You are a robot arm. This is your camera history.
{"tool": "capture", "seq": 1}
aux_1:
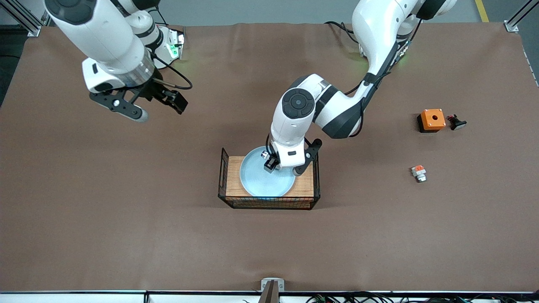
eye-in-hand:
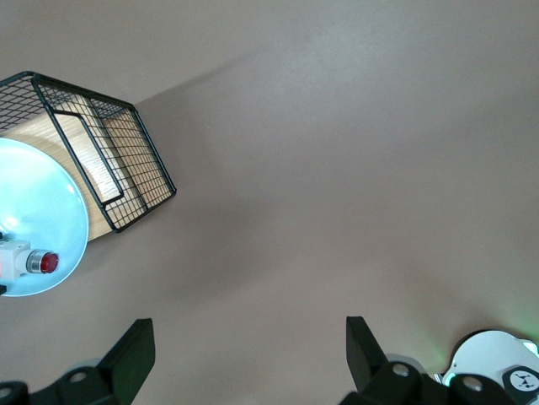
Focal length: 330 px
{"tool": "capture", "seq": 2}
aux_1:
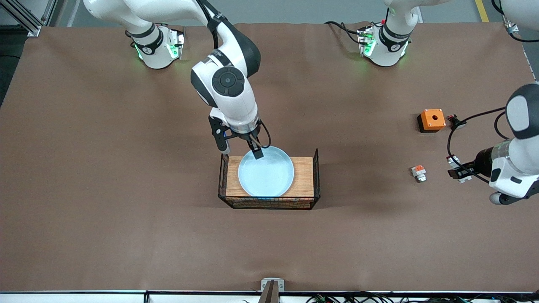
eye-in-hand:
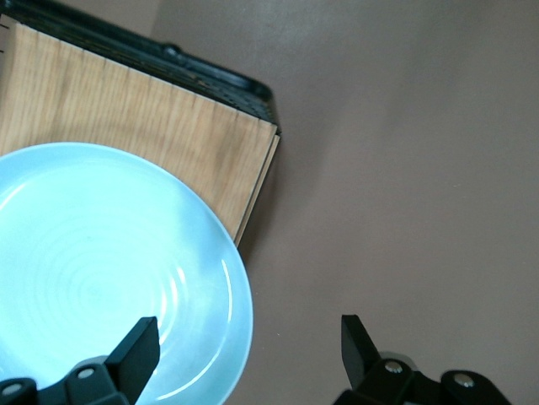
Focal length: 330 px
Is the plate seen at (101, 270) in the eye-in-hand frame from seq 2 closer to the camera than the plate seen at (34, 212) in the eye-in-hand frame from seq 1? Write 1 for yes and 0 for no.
1
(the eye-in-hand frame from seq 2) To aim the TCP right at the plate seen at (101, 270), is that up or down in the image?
up
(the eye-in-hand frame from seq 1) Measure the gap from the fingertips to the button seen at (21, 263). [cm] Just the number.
34.5
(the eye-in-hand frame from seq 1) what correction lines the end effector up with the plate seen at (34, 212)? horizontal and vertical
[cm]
26.5 to the left, 2.5 up
